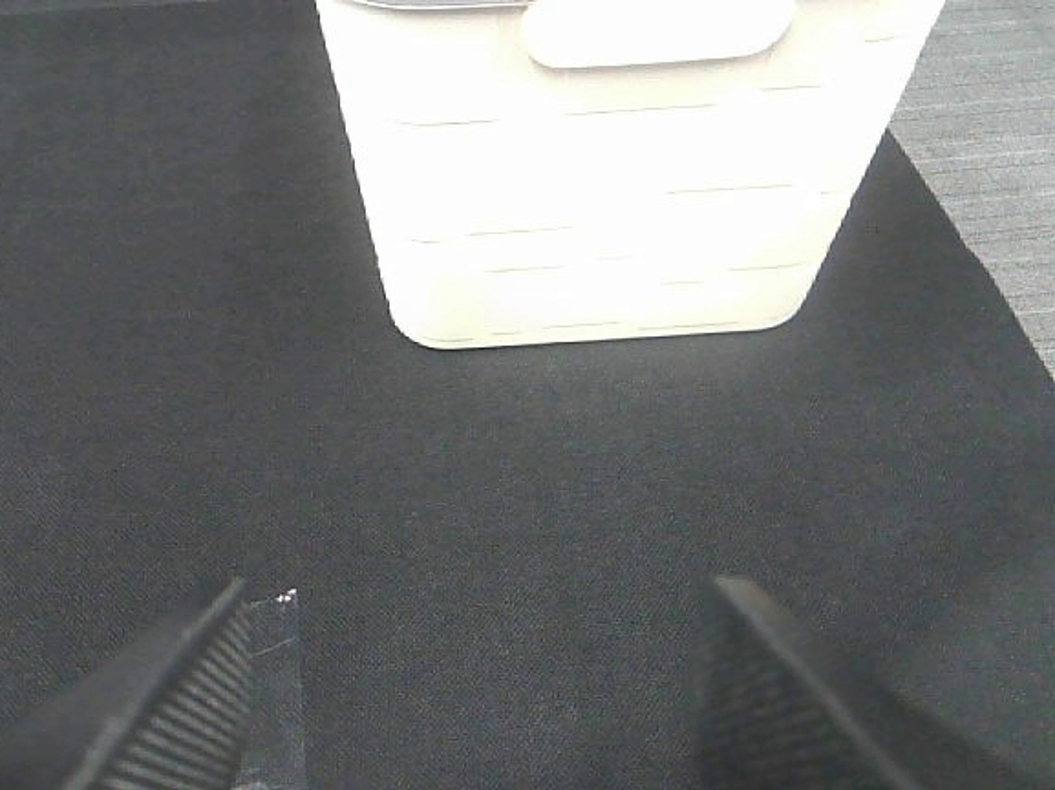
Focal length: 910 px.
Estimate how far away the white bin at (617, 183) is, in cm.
37.4
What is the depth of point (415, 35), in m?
0.315
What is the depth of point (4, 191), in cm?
54.4
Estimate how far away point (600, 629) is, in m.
0.366
